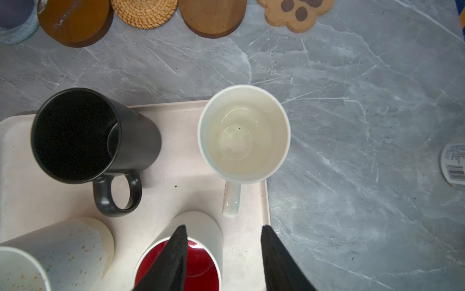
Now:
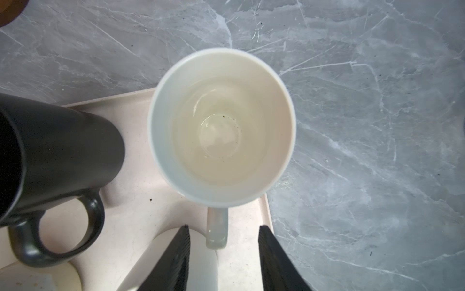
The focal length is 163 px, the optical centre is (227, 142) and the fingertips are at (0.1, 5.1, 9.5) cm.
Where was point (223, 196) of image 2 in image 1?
[239, 178]
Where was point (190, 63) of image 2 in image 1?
[227, 92]
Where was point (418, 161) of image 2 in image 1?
[397, 184]
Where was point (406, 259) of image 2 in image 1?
[383, 268]
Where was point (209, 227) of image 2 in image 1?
[227, 198]
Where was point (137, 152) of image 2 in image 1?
[170, 148]
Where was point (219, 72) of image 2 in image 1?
[243, 98]
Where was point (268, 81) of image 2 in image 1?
[275, 108]
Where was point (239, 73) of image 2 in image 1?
[256, 100]
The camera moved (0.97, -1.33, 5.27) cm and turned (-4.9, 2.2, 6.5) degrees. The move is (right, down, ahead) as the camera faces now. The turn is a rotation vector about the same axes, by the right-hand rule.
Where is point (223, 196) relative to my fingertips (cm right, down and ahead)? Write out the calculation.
Same point in image 1: (239, 178)
Lens distortion: small
Corrected for the turn = (239, 178) rotated by (4.9, -2.2, -6.5) degrees = (236, 162)
Disparity in y = 162 - 196 = -34 px
Pixels from centre = 162 - 142 = 20 px
Depth = (focal length · move down - pixels from centre · move ahead) / disparity = (163 · (-1.33) - 20 · 5.27) / (-34) = (-216.79 - 105.4) / (-34) = -322.19 / (-34) = 9.5 cm
Right of the camera ≈ -0.2 cm
Down from the camera ≈ 2.9 cm
From the fingertips = (right, down, depth) - fingertips = (-0.2, 2.9, 9.5) - (0.1, 5.1, 9.5) = (-0.3, -2.2, 0.0) cm
Between the fingers? no
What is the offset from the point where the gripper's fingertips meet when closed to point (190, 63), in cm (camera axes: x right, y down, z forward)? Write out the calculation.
Same point in image 1: (227, 92)
Lens distortion: small
Corrected for the turn = (227, 92) rotated by (4.9, -2.2, -6.5) degrees = (214, 77)
Disparity in x = 214 - 190 = 24 px
Pixels from centre = 214 - 227 = -13 px
Depth = (focal length · move right - pixels from centre · move ahead) / disparity = (163 · 0.97 - (-13) · 5.27) / 24 = (158.11 - (-68.51)) / 24 = 226.62 / 24 = 9.4 cm
Right of the camera ≈ -2.2 cm
Down from the camera ≈ -4.3 cm
From the fingertips = (right, down, depth) - fingertips = (-2.2, -4.3, 9.4) - (0.1, 5.1, 9.5) = (-2.3, -9.4, -0.1) cm
Between the fingers? no
